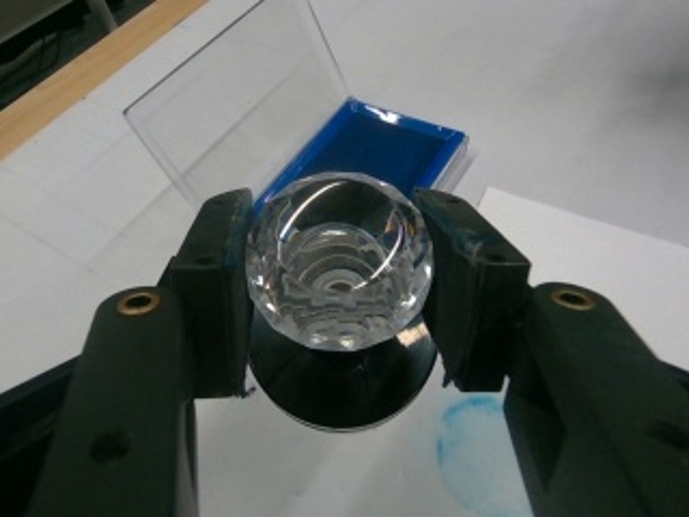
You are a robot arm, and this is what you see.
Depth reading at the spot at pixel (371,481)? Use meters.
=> approximately 0.197 meters
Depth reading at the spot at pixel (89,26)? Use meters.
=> approximately 1.708 meters
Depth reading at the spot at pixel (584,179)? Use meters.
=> approximately 0.285 meters
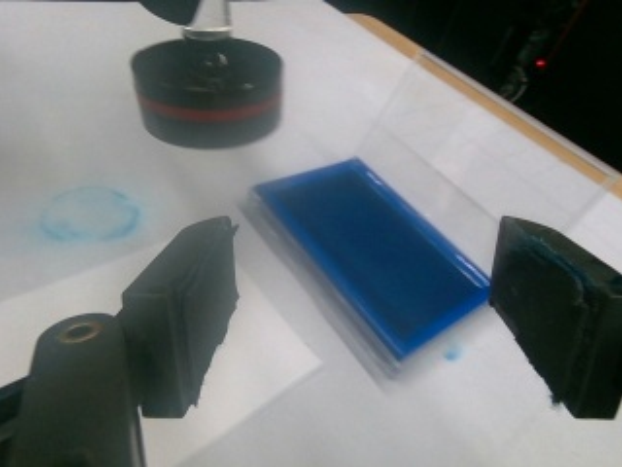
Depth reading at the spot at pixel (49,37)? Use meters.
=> approximately 0.369 meters
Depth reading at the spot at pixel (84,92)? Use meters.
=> approximately 0.321 meters
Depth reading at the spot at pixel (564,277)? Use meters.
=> approximately 0.074 meters
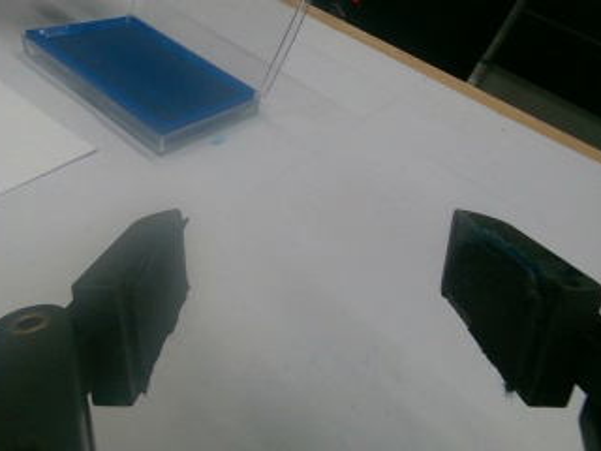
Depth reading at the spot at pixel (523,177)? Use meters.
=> approximately 0.326 meters
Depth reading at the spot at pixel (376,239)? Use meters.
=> approximately 0.229 meters
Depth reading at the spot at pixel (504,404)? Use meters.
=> approximately 0.177 meters
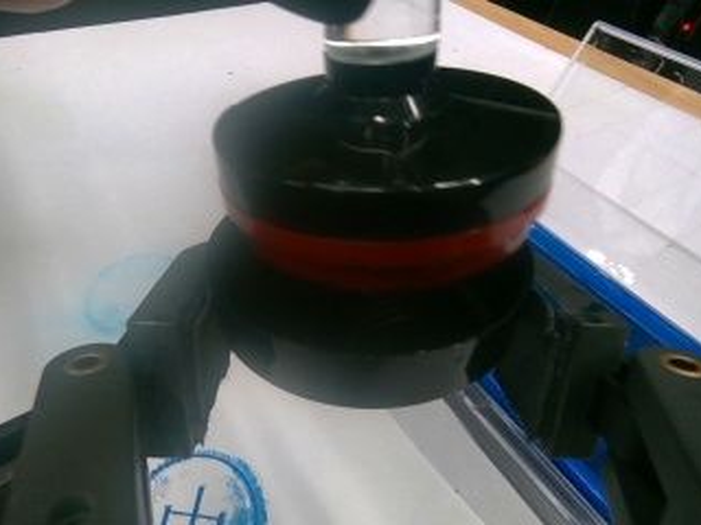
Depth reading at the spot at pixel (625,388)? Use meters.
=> approximately 0.071 meters
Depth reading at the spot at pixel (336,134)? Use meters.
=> approximately 0.063 meters
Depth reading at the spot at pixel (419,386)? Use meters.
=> approximately 0.072 meters
